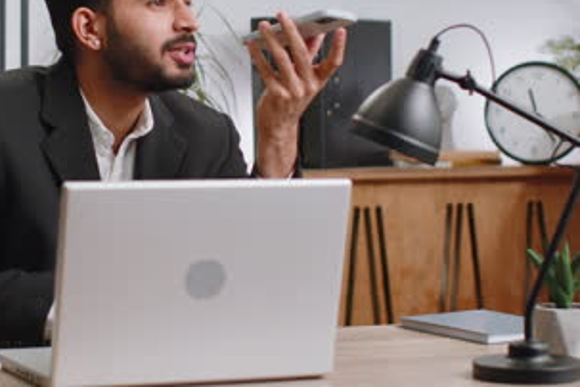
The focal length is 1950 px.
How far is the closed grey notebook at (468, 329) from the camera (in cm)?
280.2
